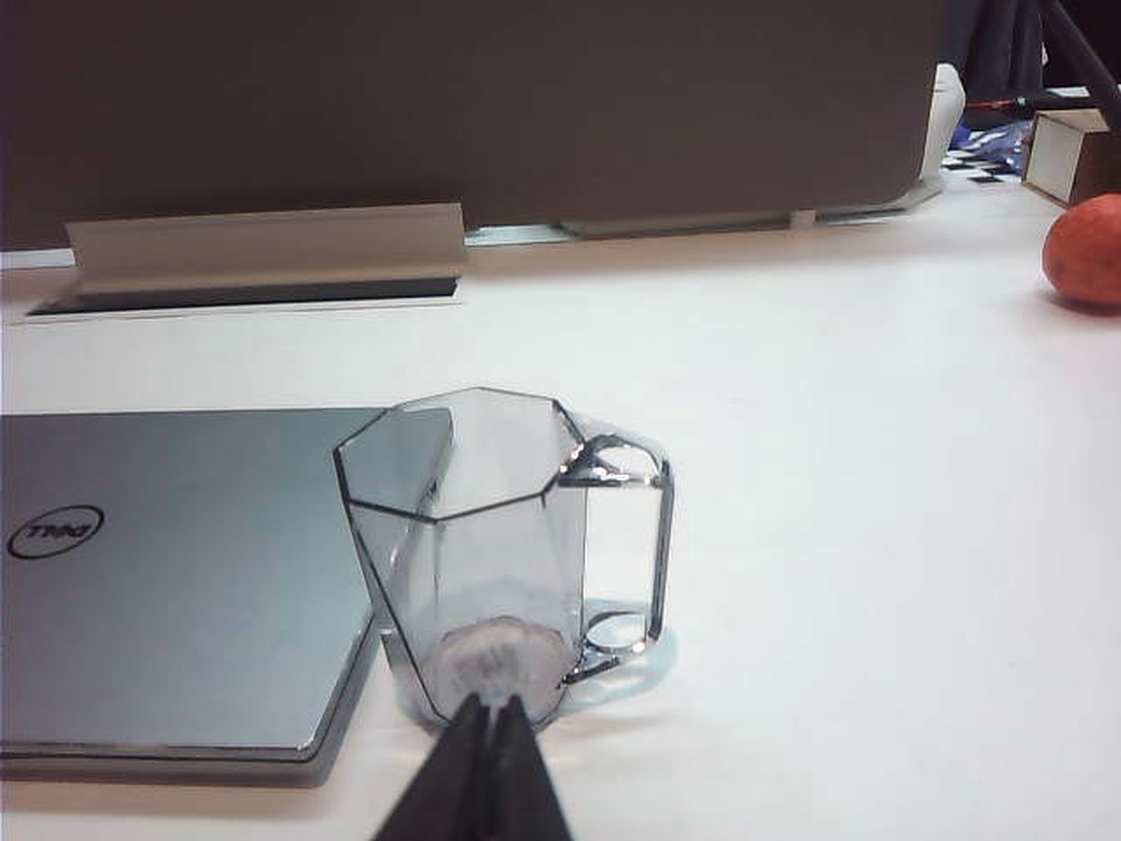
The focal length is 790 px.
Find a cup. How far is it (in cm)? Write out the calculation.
Pixel: (465, 486)
Edge pixels: (482, 390), (563, 694)
Apparent span = √((563 - 482)² + (694 - 390)²) = 315 px
True span ≈ 11.3 cm
Depth = focal length · true span / apparent span = 790 · 11.3 / 315 = 28.3 cm
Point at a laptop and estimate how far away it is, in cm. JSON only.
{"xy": [193, 638], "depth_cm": 30.6}
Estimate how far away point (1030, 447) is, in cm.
42.1
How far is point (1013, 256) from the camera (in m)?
0.672
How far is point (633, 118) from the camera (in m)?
0.711
